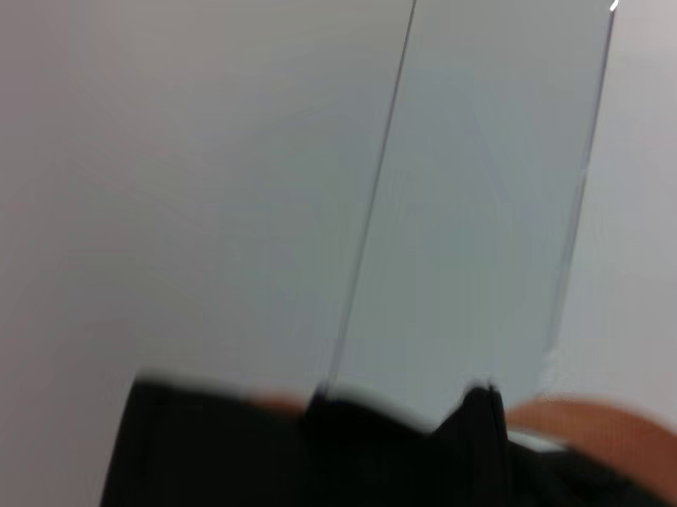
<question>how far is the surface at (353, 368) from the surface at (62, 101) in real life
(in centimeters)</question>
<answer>34.5</answer>
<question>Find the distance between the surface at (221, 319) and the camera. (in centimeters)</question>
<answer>48.5</answer>
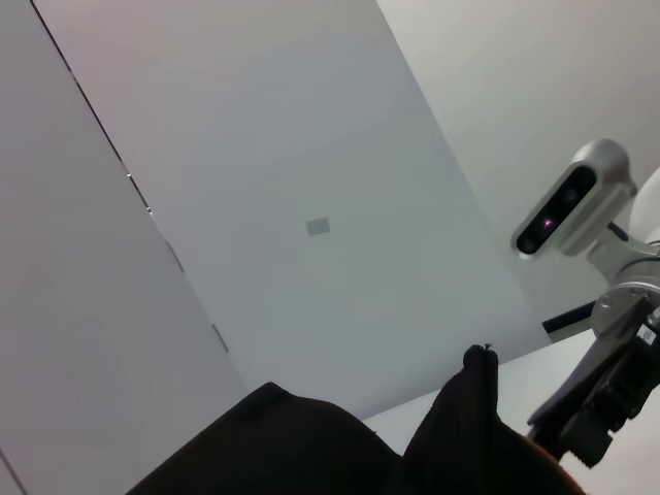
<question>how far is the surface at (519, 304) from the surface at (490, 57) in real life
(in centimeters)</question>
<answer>105.8</answer>
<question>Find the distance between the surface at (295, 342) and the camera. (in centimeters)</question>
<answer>91.8</answer>
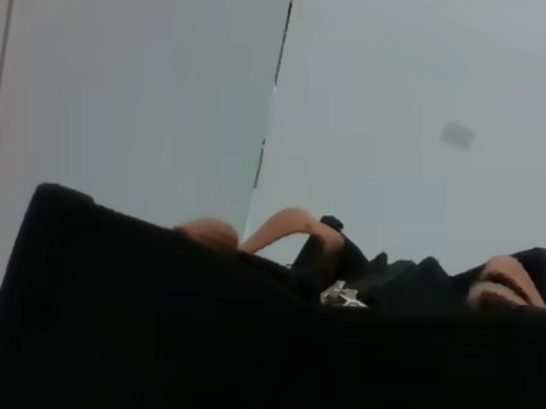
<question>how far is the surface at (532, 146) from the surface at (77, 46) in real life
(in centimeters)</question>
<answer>46.9</answer>
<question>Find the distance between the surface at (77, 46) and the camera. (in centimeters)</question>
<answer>65.2</answer>
